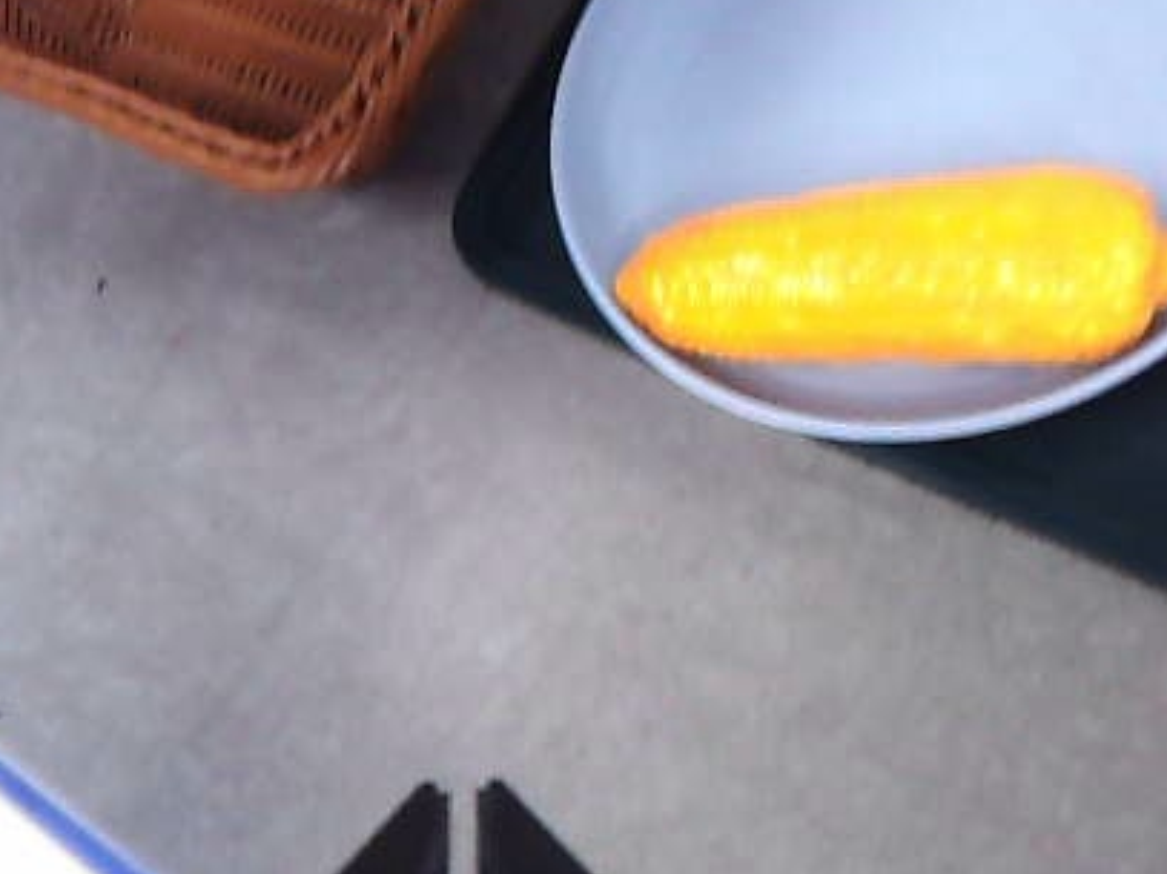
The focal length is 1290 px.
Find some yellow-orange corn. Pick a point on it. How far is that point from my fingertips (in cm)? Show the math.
Where the fingertips would meet: at (466, 818), depth ≈ 12.3 cm
Yellow-orange corn: at (1048, 262), depth ≈ 30.4 cm
Ahead = object depth - fingertip depth = 30.4 - 12.3 = 18.1 cm
Right of the fingertips ≈ 13.8 cm
Down from the fingertips ≈ -8.7 cm
Distance = √(ahead² + right² + down²) = √(18.1² + 13.8² + (-8.7)²) = 24.4 cm
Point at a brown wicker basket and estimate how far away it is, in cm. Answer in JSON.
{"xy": [245, 12], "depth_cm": 46.1}
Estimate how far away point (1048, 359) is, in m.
0.32
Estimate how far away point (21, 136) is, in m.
0.51
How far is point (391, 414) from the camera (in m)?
0.41
